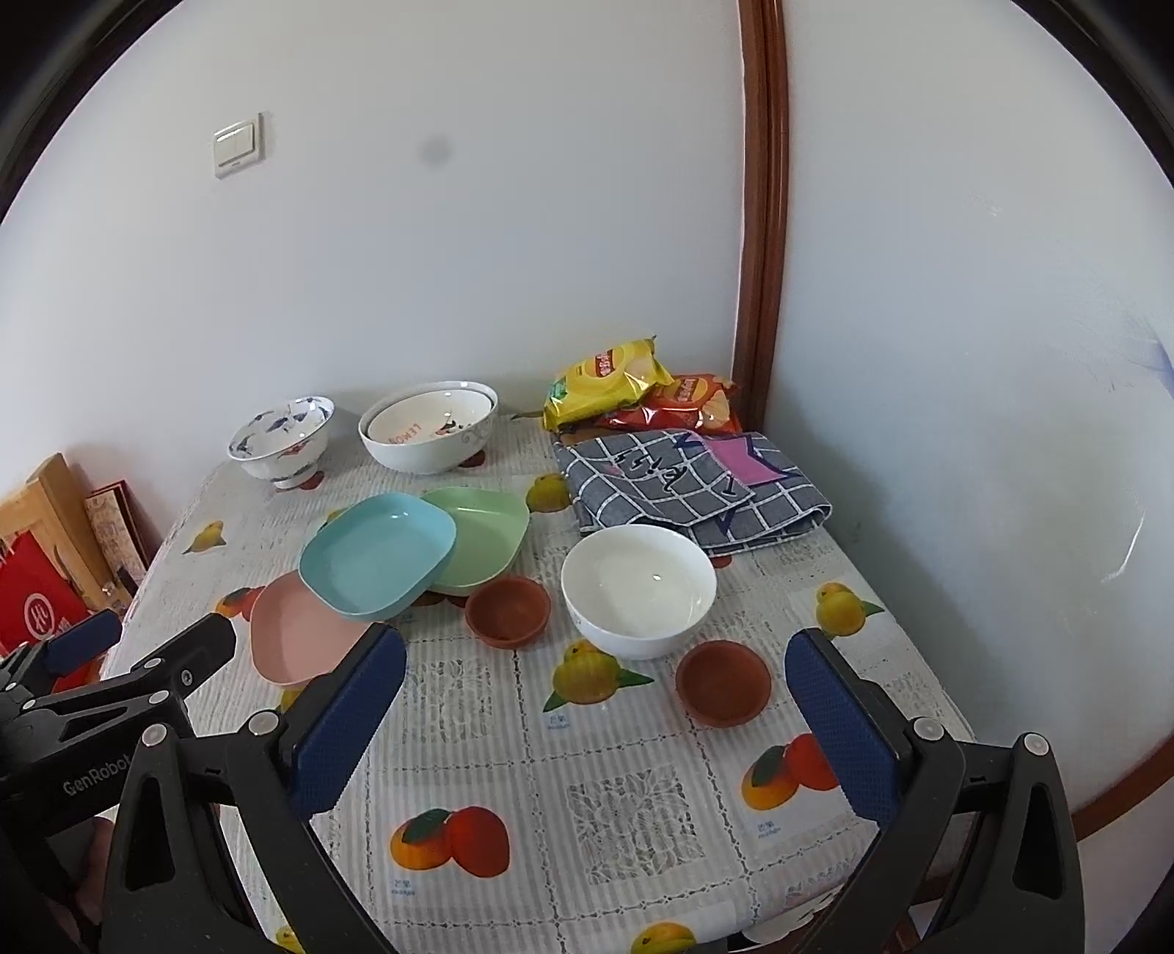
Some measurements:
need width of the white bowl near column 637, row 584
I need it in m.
0.120 m.

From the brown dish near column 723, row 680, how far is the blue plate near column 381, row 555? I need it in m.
0.324 m.

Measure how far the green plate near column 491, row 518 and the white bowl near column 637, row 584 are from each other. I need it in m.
0.192 m.

